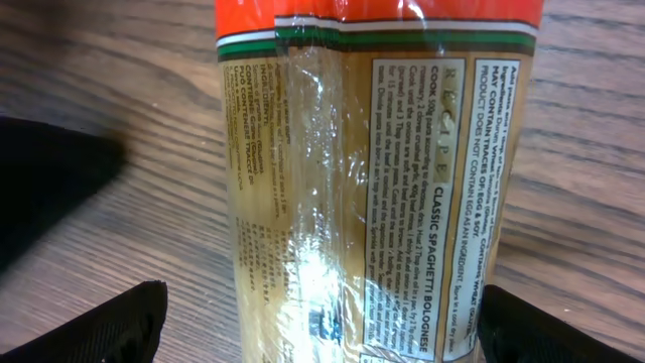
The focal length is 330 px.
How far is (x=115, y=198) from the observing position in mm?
137

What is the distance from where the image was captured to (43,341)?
0.061m

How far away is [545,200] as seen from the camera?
0.099m

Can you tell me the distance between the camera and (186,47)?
0.114 m

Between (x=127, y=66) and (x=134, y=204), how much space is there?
0.180ft

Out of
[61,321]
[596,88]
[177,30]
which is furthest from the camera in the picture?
[61,321]

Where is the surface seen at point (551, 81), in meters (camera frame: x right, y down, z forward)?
(0.065, -0.028, 0.091)

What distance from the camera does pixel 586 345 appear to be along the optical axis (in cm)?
6.0

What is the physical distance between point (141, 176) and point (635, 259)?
0.566ft

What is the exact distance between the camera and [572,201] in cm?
9.8

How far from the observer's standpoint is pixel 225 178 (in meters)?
0.123

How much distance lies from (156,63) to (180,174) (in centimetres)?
4.2

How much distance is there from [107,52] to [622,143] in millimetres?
171

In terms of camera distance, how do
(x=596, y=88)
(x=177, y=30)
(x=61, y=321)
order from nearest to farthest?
1. (x=596, y=88)
2. (x=177, y=30)
3. (x=61, y=321)

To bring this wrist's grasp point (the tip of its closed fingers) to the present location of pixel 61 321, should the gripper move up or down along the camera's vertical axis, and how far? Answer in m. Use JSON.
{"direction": "down", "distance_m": 0.037}

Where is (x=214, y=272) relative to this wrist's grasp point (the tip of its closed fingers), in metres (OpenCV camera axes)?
(-0.044, 0.004, 0.041)

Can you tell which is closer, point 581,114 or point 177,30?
point 581,114

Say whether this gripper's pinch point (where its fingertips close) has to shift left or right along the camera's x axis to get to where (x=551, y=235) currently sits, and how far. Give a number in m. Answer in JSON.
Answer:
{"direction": "right", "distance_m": 0.073}

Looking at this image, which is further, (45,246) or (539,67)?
(45,246)

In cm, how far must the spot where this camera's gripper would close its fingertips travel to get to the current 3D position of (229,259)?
5.2

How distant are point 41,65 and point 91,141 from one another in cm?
3.5

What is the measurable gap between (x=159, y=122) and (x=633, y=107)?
0.150 meters

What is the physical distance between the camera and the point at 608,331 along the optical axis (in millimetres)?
105

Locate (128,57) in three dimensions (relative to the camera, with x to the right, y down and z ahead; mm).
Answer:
(-70, -45, 120)

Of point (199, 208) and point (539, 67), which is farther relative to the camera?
point (199, 208)

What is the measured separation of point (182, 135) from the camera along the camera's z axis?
0.123 meters

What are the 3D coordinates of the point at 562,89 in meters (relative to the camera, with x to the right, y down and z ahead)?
(0.068, -0.026, 0.091)
